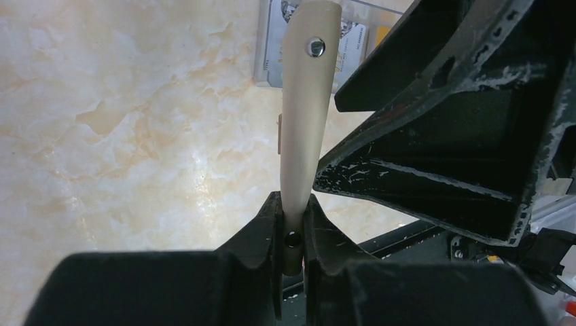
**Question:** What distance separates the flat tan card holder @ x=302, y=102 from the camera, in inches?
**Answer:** 4.2

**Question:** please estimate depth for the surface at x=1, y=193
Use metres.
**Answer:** 0.268

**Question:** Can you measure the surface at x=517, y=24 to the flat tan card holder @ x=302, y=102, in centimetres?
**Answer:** 6.4

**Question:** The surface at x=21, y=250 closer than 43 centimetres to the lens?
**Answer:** yes

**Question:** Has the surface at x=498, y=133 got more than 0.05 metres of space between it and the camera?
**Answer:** yes

